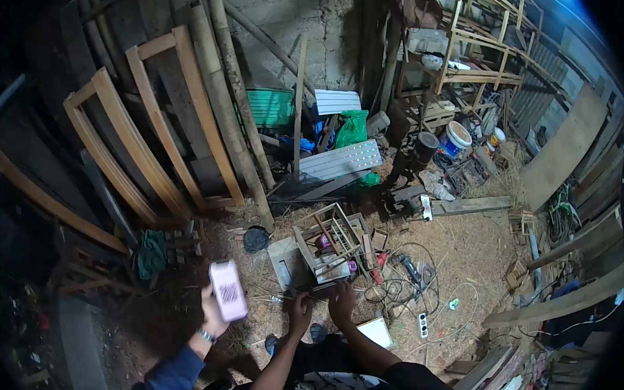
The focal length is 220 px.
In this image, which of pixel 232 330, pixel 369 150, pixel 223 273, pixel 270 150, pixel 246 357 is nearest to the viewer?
pixel 223 273

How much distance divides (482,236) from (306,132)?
6.148 ft

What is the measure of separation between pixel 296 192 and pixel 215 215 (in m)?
1.031

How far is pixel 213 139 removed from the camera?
129.7cm

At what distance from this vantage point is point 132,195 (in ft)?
4.496

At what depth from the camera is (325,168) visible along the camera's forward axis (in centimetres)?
170.0

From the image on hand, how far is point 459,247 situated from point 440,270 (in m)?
0.287

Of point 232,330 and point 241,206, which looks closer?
point 232,330

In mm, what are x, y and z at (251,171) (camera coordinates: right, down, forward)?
(-362, -143, 1283)

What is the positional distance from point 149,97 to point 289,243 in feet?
4.497

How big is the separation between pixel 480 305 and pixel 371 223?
125.5 centimetres

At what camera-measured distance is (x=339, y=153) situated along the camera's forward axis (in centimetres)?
169.5

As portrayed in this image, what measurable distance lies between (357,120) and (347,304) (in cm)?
146.7

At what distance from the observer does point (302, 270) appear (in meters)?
1.471

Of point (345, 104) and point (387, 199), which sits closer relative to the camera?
point (387, 199)

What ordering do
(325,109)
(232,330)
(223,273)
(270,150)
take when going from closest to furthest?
(223,273)
(232,330)
(325,109)
(270,150)

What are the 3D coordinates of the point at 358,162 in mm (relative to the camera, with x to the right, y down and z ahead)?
(357, -250, 1656)

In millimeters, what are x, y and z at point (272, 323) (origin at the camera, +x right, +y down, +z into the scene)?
(-263, 875, 1303)

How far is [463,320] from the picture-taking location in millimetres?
1223

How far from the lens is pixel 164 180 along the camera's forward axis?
137.7 centimetres

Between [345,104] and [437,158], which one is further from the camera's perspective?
[437,158]

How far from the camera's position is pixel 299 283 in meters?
1.434

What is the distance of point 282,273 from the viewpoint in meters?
1.443
